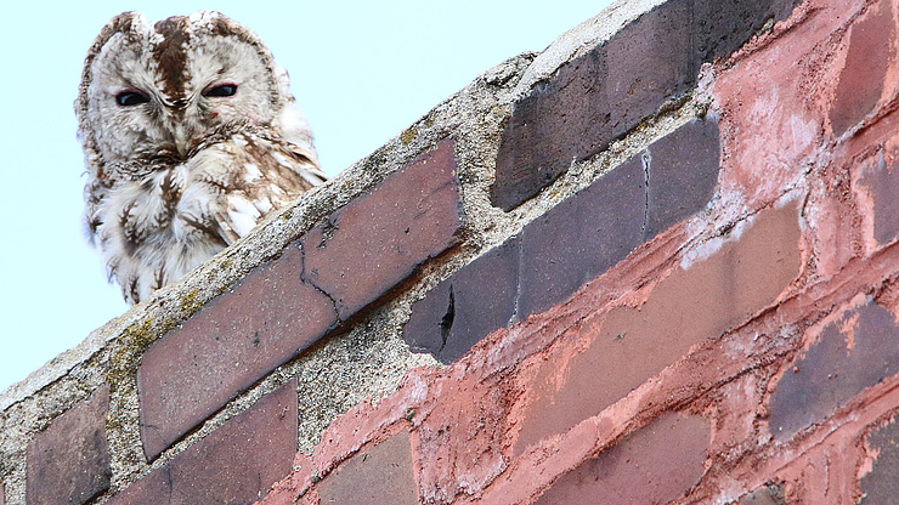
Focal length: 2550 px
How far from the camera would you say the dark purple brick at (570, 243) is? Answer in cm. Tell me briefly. Roughly 151 centimetres from the viewpoint.
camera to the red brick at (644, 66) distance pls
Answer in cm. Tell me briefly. Roughly 153 centimetres.
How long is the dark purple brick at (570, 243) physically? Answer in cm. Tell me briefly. It's 22 centimetres long.
